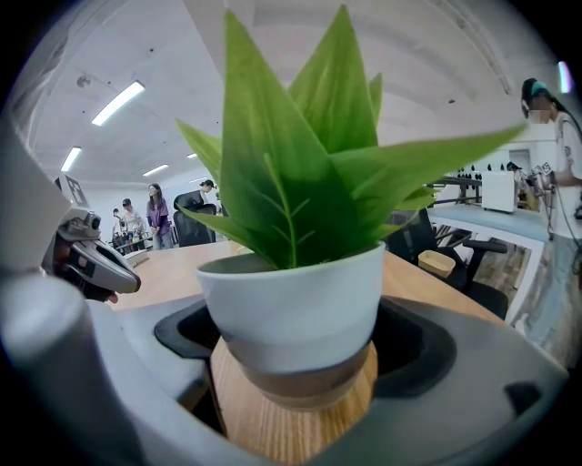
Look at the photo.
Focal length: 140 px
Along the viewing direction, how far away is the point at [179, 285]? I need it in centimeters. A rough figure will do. 26
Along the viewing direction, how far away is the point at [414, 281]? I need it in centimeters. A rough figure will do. 18
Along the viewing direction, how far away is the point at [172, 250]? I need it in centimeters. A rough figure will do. 59
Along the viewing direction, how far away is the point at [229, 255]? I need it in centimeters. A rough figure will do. 44
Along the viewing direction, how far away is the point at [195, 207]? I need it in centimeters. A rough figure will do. 122
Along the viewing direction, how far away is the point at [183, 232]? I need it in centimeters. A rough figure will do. 120
